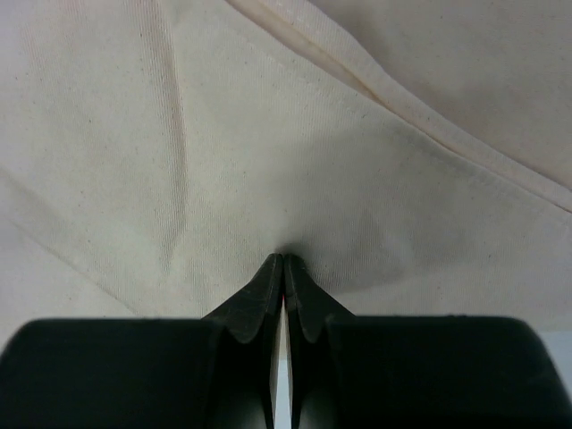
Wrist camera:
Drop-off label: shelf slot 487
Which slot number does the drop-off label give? The label gives slot 487.
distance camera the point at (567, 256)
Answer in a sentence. The estimated depth of the point at (567, 256) from the camera is 15.6 cm.
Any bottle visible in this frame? No, none visible.
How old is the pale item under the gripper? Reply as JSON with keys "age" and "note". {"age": null, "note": "can't tell age from a photo"}
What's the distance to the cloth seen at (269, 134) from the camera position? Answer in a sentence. In this image, the depth of the cloth seen at (269, 134) is roughly 15.0 cm.
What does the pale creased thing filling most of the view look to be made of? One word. Fabric
